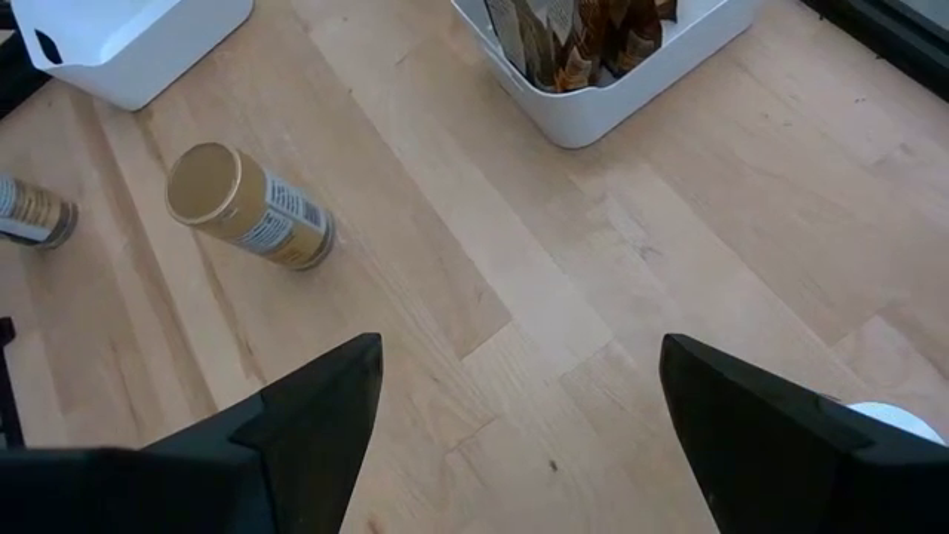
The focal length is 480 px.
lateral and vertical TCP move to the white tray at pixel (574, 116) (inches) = 2 right; 2 up
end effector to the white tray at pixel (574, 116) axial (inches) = 9
